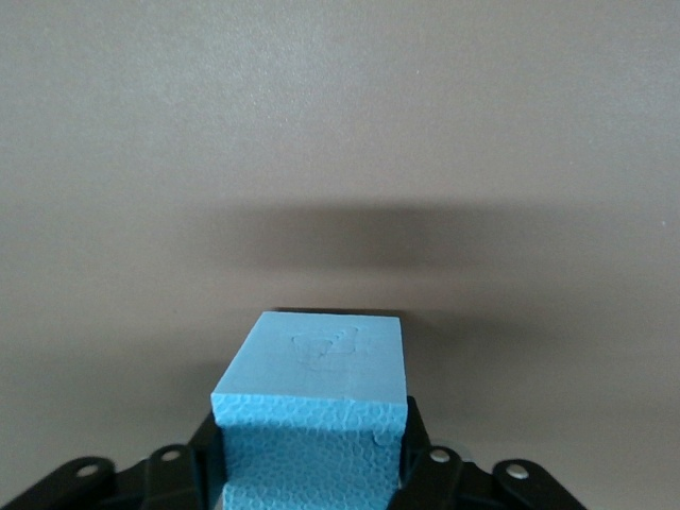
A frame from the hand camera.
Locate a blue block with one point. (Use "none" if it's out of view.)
(315, 409)
